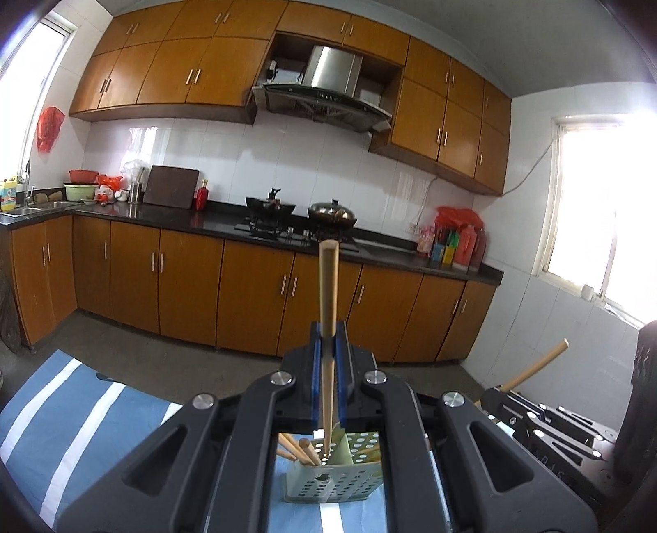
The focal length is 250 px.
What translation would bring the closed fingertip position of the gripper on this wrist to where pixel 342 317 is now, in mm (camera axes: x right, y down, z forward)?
(86, 250, 1310)

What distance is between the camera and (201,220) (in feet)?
4.353

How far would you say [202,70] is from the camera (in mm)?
1037

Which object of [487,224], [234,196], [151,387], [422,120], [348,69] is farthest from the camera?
[487,224]

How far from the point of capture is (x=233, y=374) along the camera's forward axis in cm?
124.4

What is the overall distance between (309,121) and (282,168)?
41.2 cm

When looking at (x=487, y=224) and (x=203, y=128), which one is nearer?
(x=203, y=128)

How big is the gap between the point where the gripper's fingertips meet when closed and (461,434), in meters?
0.088

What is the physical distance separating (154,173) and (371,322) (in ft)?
6.019

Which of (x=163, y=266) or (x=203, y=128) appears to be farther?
(x=203, y=128)

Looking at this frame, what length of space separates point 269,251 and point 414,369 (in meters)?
1.318

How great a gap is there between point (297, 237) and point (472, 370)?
5.574 ft

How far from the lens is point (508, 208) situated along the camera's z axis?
5.222 feet

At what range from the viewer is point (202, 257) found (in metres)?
1.193

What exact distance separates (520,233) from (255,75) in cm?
208.4

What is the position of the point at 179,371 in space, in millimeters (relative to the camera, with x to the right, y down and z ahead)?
(-805, 562, 1116)

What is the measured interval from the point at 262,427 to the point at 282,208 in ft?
4.555

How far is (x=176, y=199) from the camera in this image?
149.9cm

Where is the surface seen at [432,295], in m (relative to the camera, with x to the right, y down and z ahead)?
(0.671, 0.179, 1.516)

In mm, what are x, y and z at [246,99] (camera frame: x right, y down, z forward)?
(-471, -974, 1170)

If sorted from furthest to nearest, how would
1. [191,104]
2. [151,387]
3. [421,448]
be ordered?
[191,104] → [151,387] → [421,448]

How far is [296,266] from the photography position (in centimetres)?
130.5

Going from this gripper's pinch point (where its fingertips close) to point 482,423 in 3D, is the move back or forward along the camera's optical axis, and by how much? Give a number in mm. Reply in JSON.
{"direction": "back", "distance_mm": 76}

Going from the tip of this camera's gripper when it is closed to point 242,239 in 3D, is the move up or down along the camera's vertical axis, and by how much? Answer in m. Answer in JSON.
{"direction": "up", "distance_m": 0.176}

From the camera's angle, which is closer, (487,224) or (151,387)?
(151,387)

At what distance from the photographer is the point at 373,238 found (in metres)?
1.917

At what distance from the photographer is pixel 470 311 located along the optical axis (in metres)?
1.621
